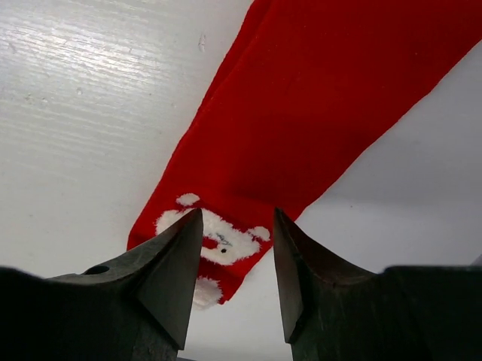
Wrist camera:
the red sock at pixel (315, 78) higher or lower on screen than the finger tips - higher
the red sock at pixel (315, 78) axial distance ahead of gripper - 3.1 cm
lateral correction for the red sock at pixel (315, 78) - right
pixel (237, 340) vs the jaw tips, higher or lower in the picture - lower
